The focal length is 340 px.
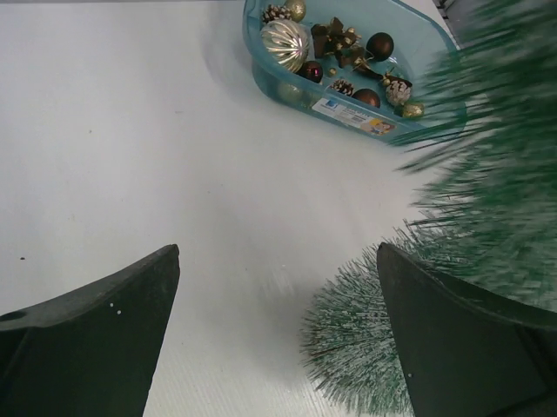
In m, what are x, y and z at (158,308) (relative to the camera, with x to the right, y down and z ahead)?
(-0.045, 0.036, 0.124)

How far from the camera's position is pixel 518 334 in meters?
0.06

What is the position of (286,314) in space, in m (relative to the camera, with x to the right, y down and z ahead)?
(0.006, 0.128, 0.418)

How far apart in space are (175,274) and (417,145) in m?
0.56

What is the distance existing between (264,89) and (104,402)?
463mm

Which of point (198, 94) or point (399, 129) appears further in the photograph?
point (399, 129)

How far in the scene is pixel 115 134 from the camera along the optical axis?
0.41m

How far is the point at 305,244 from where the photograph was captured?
45.8cm

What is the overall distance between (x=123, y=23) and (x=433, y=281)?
0.52m

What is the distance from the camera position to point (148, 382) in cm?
11.6

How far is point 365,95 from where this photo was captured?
53.0 cm

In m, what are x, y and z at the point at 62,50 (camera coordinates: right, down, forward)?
(-0.270, -0.198, 0.414)

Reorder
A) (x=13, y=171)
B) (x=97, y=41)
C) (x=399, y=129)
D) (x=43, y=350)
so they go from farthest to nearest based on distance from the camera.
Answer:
(x=399, y=129)
(x=97, y=41)
(x=13, y=171)
(x=43, y=350)

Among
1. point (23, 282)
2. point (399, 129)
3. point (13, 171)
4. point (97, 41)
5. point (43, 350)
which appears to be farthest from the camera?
point (399, 129)

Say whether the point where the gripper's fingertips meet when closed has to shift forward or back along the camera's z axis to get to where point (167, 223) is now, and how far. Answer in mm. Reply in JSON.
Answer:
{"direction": "forward", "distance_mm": 249}

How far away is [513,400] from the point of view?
0.220 feet

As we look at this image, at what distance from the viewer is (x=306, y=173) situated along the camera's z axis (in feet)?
1.62

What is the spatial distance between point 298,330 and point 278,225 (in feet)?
0.44

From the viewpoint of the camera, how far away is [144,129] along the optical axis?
0.42 meters

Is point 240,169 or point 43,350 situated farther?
point 240,169

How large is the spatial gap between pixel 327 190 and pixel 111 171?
286 millimetres

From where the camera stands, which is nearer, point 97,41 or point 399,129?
point 97,41

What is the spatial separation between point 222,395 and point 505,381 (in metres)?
0.36

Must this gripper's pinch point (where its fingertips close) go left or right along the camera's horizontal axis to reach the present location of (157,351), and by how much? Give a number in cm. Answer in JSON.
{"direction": "left", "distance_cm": 4.4}

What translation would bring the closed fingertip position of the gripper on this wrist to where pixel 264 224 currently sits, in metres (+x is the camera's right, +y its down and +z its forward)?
(-0.021, 0.000, 0.295)

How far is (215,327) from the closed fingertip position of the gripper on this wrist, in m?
0.27

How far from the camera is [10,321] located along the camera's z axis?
7.1cm
